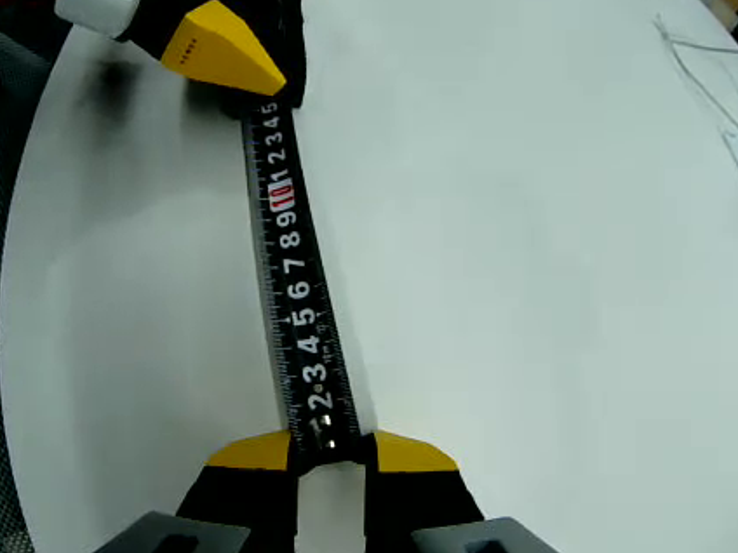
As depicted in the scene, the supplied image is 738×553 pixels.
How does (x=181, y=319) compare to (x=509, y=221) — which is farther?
(x=509, y=221)

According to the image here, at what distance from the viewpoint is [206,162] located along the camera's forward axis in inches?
6.07

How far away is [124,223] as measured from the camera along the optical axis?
143mm

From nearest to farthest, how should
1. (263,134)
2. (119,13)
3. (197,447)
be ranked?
(119,13)
(197,447)
(263,134)

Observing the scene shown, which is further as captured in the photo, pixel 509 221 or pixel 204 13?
pixel 509 221

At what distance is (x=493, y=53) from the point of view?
190 millimetres

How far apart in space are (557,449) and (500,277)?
0.081 meters

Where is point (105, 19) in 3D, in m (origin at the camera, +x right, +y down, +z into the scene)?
(-0.093, -0.092, 0.083)

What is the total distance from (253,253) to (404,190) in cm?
7.0

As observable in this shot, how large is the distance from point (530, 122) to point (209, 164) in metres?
0.168

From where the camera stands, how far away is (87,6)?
75 millimetres

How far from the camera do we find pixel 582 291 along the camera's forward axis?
0.500 ft

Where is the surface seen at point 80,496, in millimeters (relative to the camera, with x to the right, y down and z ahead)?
(-125, 104, 106)

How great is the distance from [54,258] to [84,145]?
6.9 cm

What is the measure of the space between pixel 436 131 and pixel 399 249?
0.065 meters

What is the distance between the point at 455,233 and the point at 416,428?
0.081 meters

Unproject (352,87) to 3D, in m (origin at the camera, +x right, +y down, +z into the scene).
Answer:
(-0.007, -0.096, 0.171)

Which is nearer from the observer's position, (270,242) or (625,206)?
(270,242)

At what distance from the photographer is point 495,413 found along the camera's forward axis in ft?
0.444

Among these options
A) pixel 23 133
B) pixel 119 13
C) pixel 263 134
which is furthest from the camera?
pixel 23 133

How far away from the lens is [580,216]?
0.535ft

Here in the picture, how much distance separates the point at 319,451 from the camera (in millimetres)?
107

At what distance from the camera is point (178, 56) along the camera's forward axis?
10.8cm
